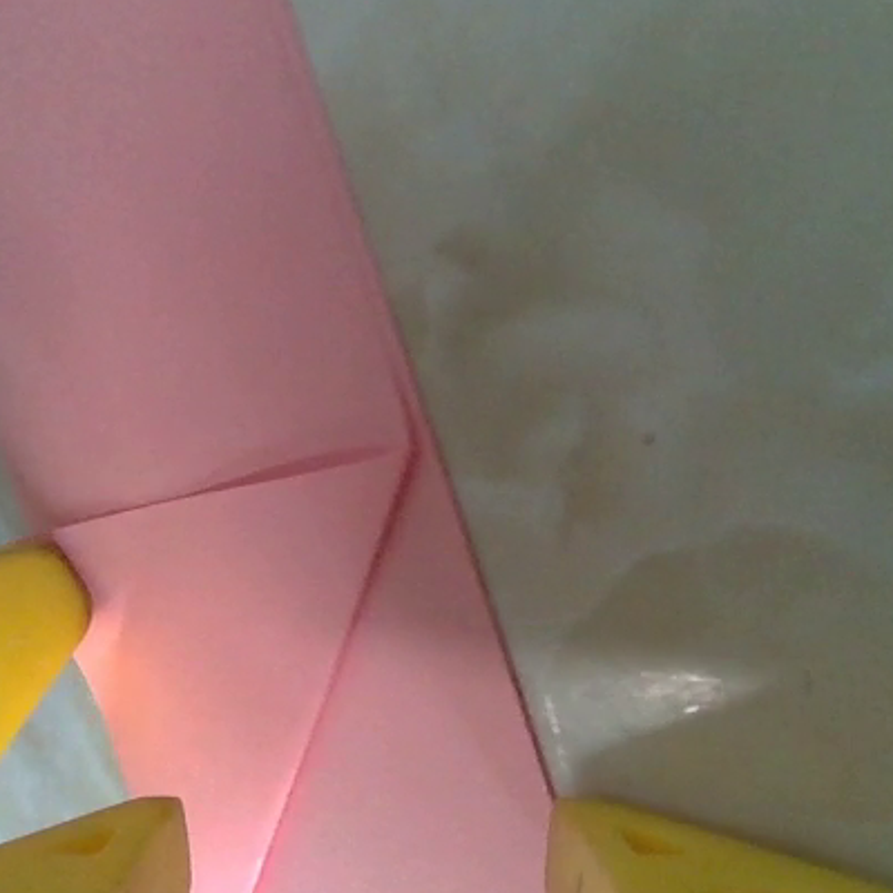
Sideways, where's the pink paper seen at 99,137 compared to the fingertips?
33mm left
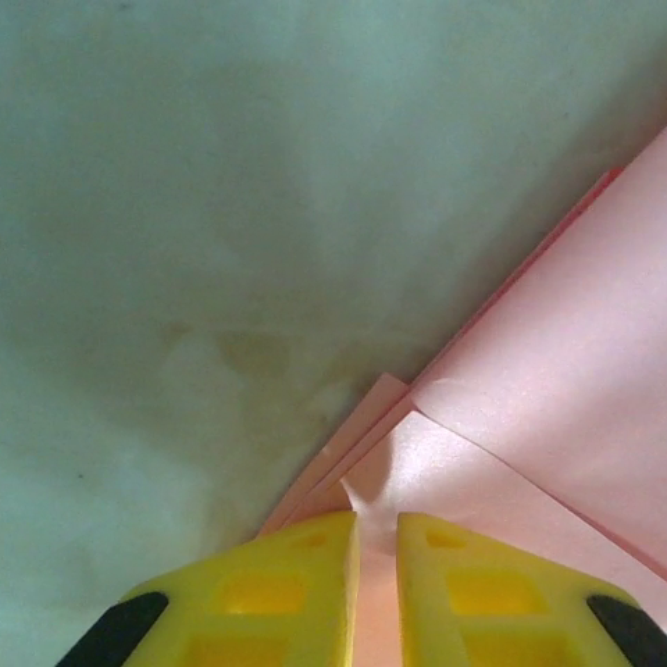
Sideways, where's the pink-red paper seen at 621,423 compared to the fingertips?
45mm right
